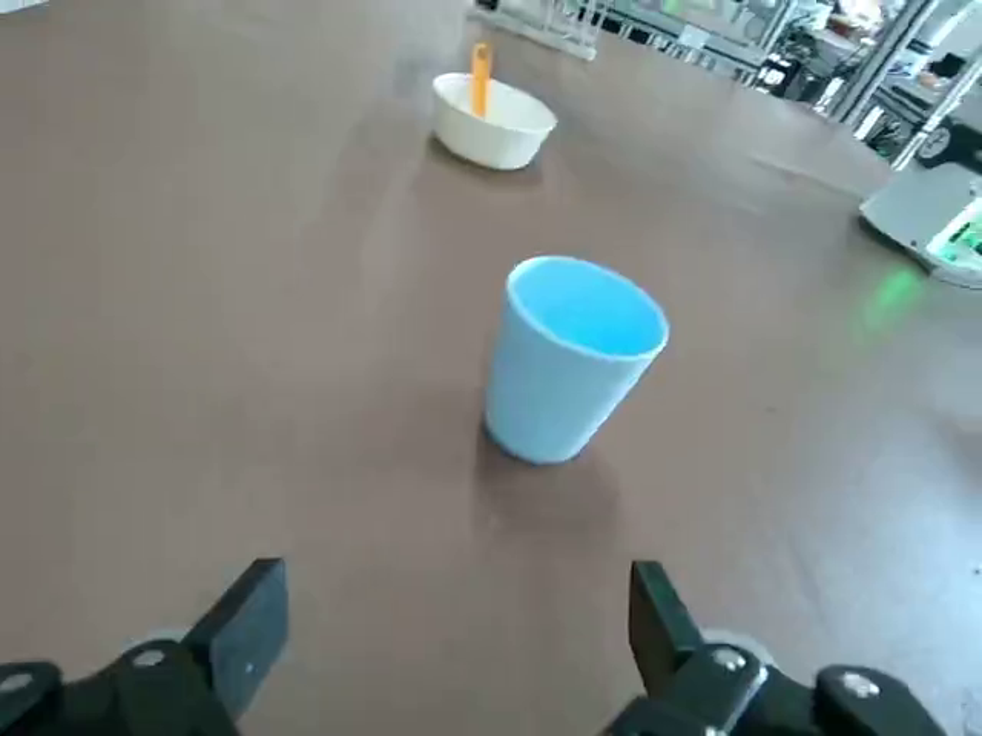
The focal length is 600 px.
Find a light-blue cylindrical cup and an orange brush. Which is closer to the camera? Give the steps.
Light-blue cylindrical cup: pixel (560, 384), depth ≈ 26.0 cm
Orange brush: pixel (482, 52), depth ≈ 58.7 cm
Compare the depths: 26.0 < 58.7
Answer: light-blue cylindrical cup
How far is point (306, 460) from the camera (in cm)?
26.9
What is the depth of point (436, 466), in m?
0.289
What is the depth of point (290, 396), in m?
0.293
